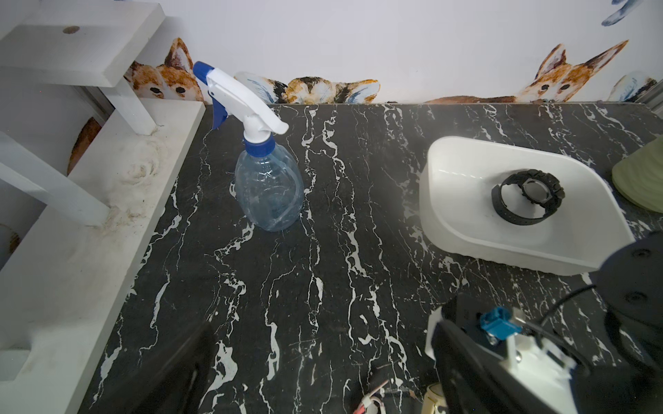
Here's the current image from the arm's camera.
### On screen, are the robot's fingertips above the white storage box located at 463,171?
no

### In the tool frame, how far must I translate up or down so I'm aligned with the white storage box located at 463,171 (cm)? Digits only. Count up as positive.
-3.8

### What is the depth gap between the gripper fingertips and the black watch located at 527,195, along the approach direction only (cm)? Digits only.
24.6

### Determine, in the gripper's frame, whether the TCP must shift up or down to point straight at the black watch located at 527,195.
down

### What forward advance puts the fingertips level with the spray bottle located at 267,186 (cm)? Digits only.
17.4

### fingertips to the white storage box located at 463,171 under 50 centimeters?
yes

